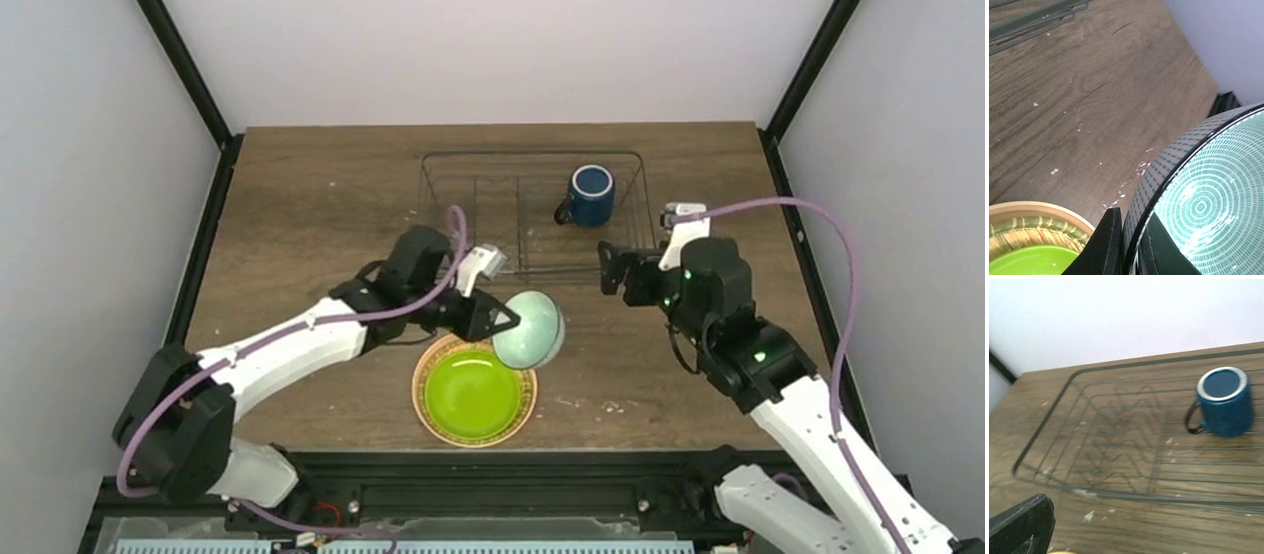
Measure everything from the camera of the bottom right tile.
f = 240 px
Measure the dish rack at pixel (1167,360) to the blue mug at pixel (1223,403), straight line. approx 31.3 centimetres
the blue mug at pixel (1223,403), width Best guess: 8.8 centimetres.
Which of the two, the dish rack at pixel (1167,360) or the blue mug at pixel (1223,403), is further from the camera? The farther one is the dish rack.
